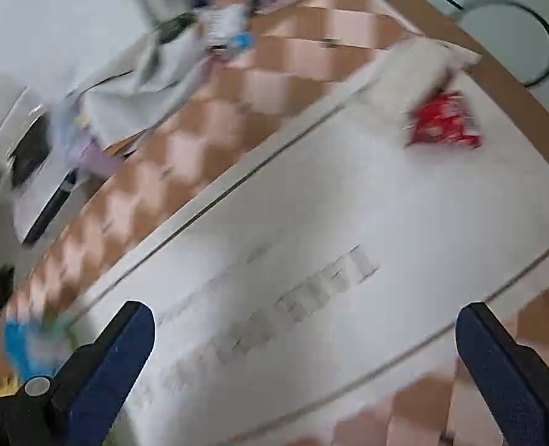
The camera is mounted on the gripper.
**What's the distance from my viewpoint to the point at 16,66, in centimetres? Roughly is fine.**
about 89 cm

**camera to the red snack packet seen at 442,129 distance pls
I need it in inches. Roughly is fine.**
about 11 in

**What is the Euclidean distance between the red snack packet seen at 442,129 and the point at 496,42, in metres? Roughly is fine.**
about 0.12 m

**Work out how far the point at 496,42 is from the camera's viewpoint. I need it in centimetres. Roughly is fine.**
about 29 cm

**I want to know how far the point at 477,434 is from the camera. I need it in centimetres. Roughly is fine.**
about 24 cm

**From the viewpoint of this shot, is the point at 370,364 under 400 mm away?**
yes

